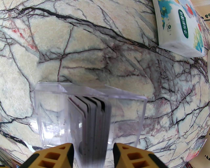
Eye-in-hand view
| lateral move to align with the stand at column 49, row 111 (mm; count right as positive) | -66 |
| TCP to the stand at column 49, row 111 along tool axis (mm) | 51 |
